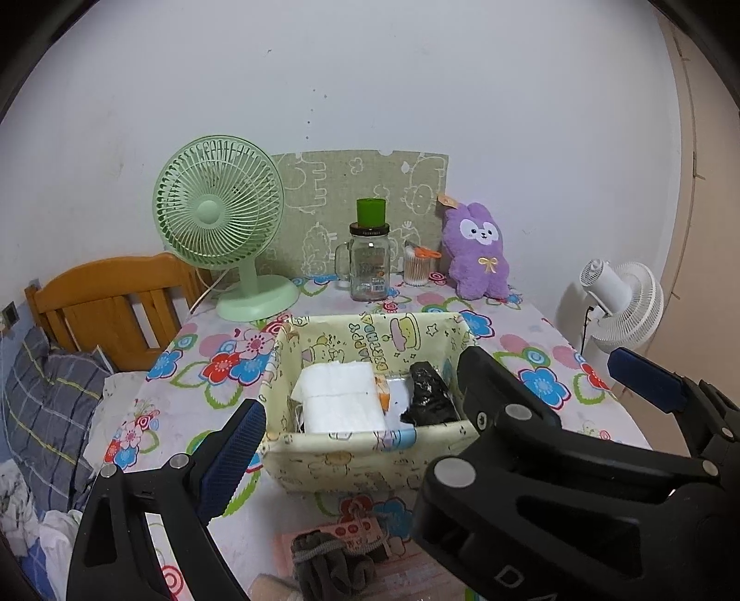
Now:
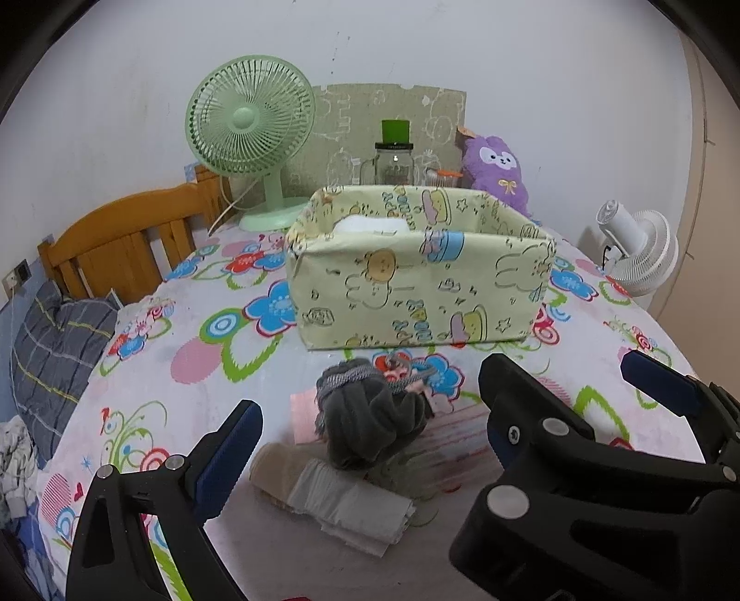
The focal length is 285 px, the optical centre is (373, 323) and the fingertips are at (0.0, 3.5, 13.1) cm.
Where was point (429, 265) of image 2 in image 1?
[384, 453]
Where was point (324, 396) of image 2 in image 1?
[297, 563]
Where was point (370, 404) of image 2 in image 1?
[330, 575]
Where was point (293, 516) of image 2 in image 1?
out of view
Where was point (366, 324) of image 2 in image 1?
[330, 484]
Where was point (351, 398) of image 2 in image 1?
[317, 567]
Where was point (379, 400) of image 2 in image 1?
[337, 572]
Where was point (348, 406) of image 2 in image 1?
[314, 573]
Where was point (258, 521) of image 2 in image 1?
out of view
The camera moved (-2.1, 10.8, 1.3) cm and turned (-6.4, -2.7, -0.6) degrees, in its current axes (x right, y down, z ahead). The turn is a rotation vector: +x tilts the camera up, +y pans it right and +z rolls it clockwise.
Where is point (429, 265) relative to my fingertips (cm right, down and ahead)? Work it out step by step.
Match in image 1: (384, 453)
Lens distortion: too large to triangulate
Depth by eye ≈ 17.9 cm
Right of the camera ≈ 3.7 cm
Down from the camera ≈ -3.7 cm
Offset = (right, down, depth) − fingertips = (3.7, -3.7, 17.9) − (0.0, 3.5, 13.1) = (3.7, -7.2, 4.8) cm
Would the fingertips close on that exact spot? no
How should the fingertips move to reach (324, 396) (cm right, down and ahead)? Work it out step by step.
Match in image 1: (297, 563)
Lens distortion: too large to triangulate
Depth by eye ≈ 13.7 cm
Right of the camera = (x − centre x) × depth / focal length = (324 − 373) × 13.7 / 285 = -2.4 cm
Down from the camera = (y − centre y) × depth / focal length = (396 − 323) × 13.7 / 285 = 3.5 cm
Offset = (right, down, depth) − fingertips = (-2.4, 3.5, 13.7) − (0.0, 3.5, 13.1) = (-2.4, 0.0, 0.6) cm
Would the fingertips close on that exact spot? maybe
